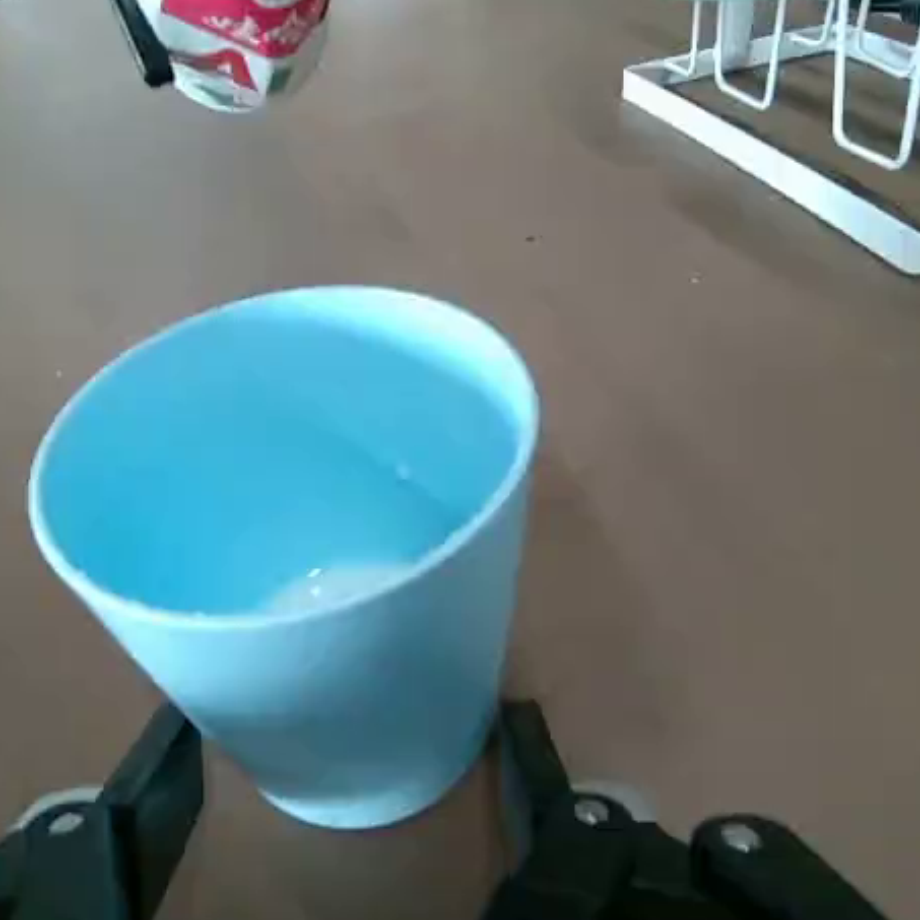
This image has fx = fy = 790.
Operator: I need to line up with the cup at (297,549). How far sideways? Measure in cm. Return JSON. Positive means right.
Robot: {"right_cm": -1.4}
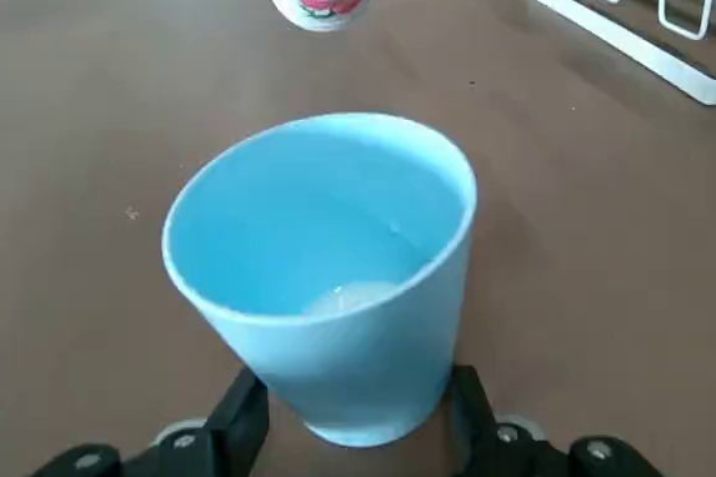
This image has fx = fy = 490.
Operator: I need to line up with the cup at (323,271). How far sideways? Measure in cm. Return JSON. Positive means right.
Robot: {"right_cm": -1.5}
